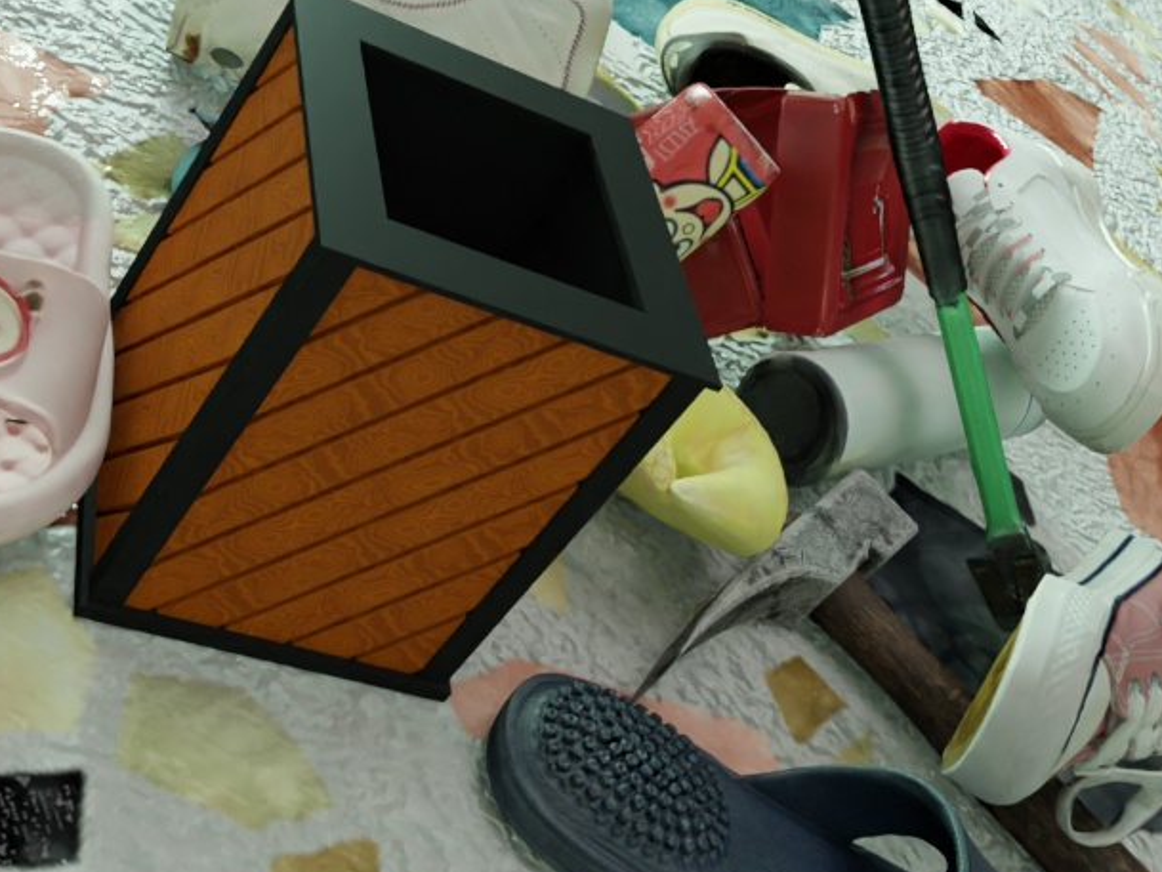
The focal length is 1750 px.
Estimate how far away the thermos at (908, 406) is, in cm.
91.3
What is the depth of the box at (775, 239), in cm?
91.3
